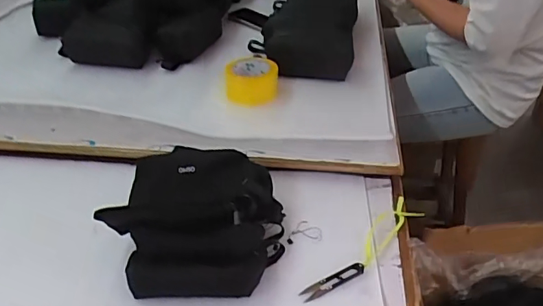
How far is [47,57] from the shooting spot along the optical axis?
112.8 cm

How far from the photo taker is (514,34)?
1.12m

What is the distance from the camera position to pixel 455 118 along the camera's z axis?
4.079ft

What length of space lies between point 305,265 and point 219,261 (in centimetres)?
12.8

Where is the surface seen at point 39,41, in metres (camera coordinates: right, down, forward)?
(-0.542, -0.260, 1.173)

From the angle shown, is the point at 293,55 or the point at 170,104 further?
the point at 293,55

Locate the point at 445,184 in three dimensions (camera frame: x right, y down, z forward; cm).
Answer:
(64.7, 11.7, 186.4)

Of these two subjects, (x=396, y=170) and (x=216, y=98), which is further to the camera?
(x=216, y=98)

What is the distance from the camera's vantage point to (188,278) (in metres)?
0.68

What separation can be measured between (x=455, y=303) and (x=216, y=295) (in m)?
0.68

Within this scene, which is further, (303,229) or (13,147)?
(13,147)

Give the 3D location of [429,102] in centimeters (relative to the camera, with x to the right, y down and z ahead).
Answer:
(39.4, -12.5, 124.7)

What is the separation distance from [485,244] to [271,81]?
0.57 m

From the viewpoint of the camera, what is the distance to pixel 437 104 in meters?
1.24

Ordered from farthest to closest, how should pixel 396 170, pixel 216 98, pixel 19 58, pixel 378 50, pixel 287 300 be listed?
pixel 378 50 > pixel 19 58 > pixel 216 98 > pixel 396 170 > pixel 287 300

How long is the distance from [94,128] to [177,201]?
29.6cm

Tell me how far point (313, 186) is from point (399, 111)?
0.46 meters

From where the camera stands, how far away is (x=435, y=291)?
1131mm

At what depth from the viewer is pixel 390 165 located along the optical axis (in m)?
0.87

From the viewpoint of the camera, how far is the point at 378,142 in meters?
0.87

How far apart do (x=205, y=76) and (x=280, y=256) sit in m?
0.45

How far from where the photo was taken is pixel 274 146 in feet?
2.93

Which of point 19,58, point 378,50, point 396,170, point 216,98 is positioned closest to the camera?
point 396,170
